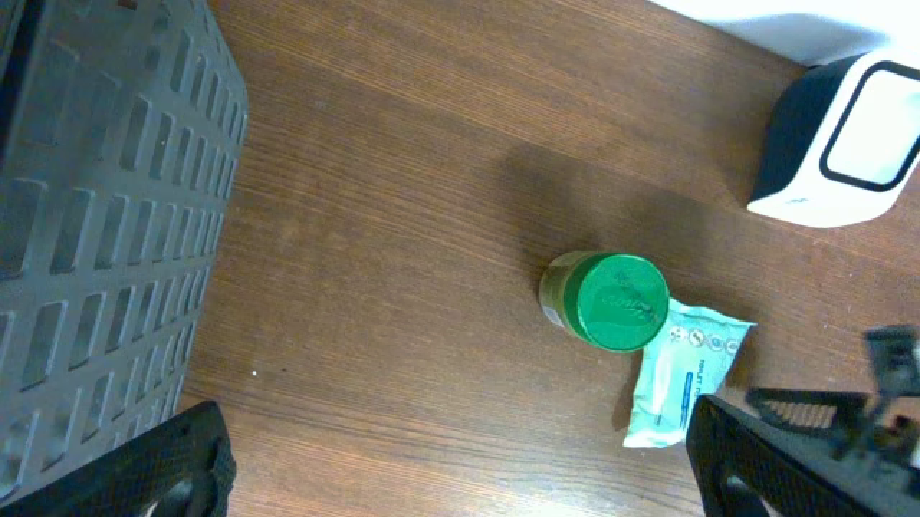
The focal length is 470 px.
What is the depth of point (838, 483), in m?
0.064
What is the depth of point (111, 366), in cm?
19.9
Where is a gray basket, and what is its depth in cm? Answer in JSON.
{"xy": [125, 108], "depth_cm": 16.2}
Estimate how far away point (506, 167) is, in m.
0.382
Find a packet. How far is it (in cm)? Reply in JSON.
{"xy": [687, 356], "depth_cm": 38.4}
